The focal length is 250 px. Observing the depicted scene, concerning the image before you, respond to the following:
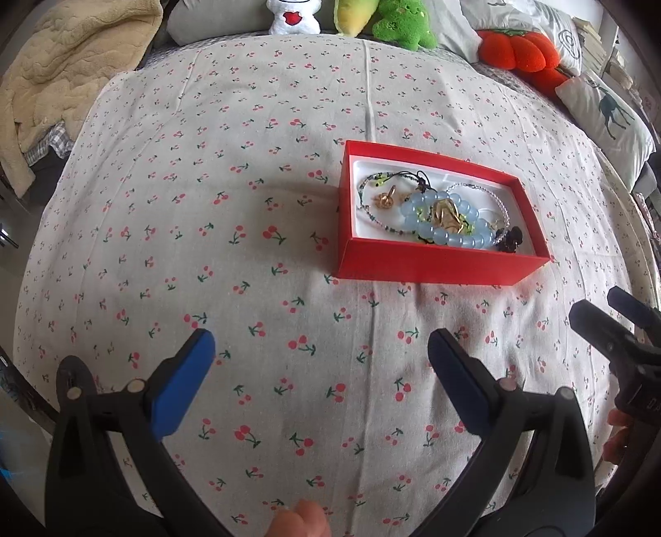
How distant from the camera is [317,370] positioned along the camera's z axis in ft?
0.520

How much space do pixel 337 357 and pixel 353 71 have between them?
0.382 metres

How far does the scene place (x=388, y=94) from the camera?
29.9 cm

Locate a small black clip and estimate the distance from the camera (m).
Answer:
[510,239], 0.163 m

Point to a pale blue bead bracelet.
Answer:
(450,237)

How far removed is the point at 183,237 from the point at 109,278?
0.300 feet

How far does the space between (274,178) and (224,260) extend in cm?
8.9

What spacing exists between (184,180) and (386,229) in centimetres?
20.0

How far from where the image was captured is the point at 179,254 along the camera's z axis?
0.615ft

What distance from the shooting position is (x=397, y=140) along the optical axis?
25.4 centimetres

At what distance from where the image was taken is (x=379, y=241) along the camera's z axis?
14.2 cm

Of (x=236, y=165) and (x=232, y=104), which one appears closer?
(x=236, y=165)

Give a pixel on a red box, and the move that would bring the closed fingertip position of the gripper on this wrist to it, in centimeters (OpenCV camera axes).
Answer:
(429, 266), offset (7.7, -3.0, 3.5)

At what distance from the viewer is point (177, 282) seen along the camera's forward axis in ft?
0.584

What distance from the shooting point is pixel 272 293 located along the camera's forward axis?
0.582 ft

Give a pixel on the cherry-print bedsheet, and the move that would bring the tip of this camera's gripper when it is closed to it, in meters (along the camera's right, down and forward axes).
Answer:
(247,256), offset (-0.054, -0.038, 0.057)

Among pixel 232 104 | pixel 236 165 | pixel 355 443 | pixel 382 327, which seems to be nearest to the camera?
pixel 355 443

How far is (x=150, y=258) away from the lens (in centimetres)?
18.6

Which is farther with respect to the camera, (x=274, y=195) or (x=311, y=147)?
(x=311, y=147)

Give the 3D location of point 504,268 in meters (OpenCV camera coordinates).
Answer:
(0.146, 0.007, 0.162)

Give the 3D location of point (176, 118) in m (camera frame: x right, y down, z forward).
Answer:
(-0.206, -0.204, 0.282)
